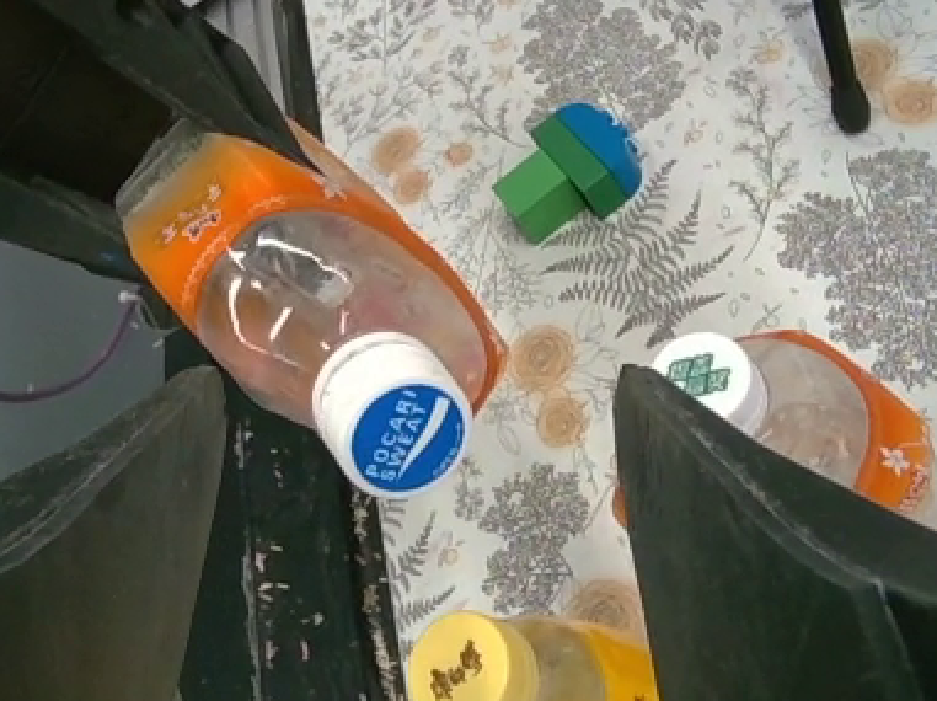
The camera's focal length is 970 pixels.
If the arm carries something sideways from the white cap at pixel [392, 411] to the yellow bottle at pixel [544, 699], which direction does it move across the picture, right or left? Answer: Right.
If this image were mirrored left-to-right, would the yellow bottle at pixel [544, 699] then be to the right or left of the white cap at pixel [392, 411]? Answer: Left.
